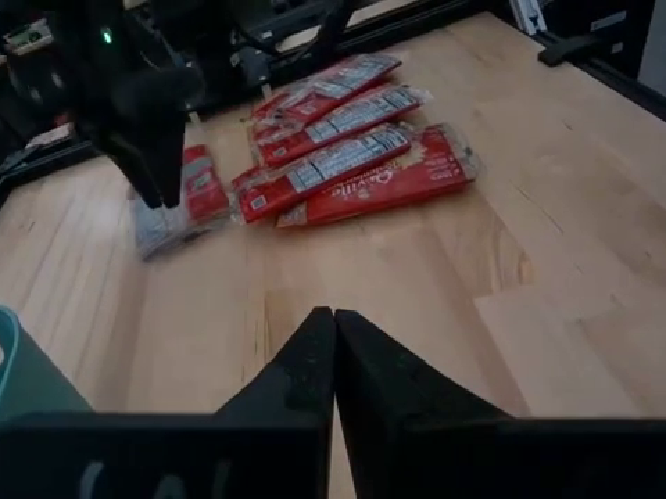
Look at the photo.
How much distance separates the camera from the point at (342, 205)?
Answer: 37.6 cm.
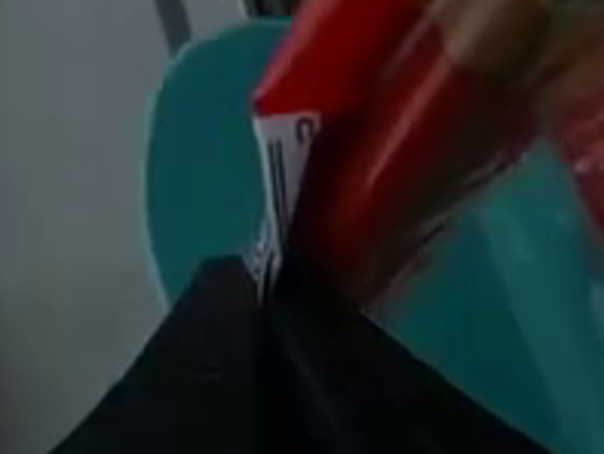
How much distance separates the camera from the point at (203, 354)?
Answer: 7.9 cm.
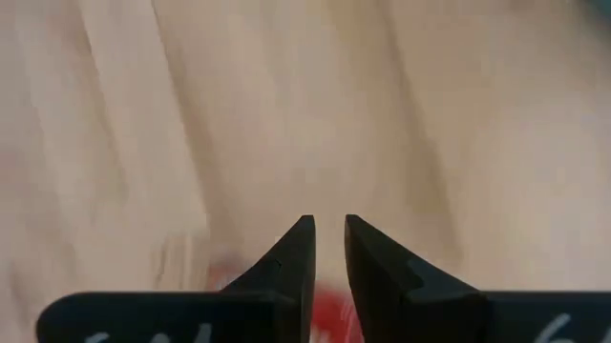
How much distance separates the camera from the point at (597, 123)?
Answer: 17.0 cm.
